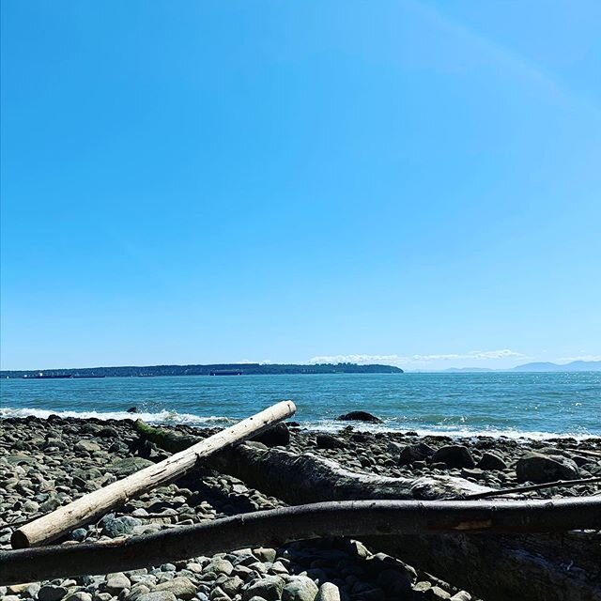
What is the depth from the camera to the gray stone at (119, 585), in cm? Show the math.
Edges: (105, 584), (130, 584)
Actual size across the view ≈ 20.1 cm
Apparent size = 130 - 105 = 25 px
Focal length ≈ 530 px
Distance = focal length × actual size / apparent size = 530 × 20.1 / 25 = 426.1 cm
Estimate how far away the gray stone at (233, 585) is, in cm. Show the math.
Edges: (239, 577), (225, 593)
Actual size across the view ≈ 16.8 cm
Apparent size = √((239 - 225)² + (593 - 577)²) = 21 px
Distance = focal length × actual size / apparent size = 530 × 16.8 / 21 = 424.0 cm
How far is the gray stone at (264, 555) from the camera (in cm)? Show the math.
Edges: (253, 554), (276, 556)
Actual size across the view ≈ 20.8 cm
Apparent size = √((276 - 253)² + (556 - 554)²) = 23 px
Distance = focal length × actual size / apparent size = 530 × 20.8 / 23 = 479.3 cm
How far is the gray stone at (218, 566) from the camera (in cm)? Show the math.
Edges: (203, 568), (231, 573)
Actual size across the view ≈ 23.8 cm
Apparent size = √((231 - 203)² + (573 - 568)²) = 28 px
Distance = focal length × actual size / apparent size = 530 × 23.8 / 28 = 450.5 cm
